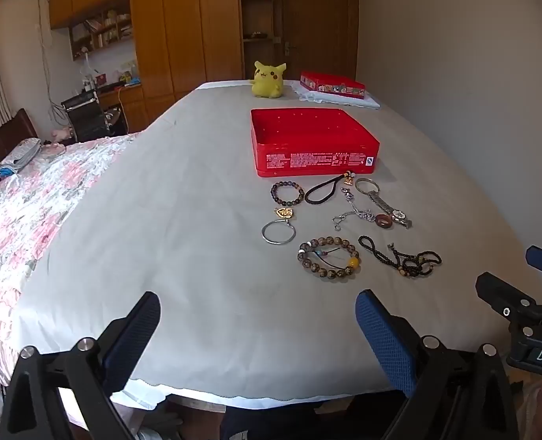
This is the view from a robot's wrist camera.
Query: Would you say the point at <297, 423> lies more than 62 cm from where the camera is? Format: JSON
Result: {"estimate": false}
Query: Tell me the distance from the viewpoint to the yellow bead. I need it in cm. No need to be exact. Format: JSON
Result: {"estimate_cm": 29}
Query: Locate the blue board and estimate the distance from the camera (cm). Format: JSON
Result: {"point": null, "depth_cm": null}
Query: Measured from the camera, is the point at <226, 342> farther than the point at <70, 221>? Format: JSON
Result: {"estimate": false}
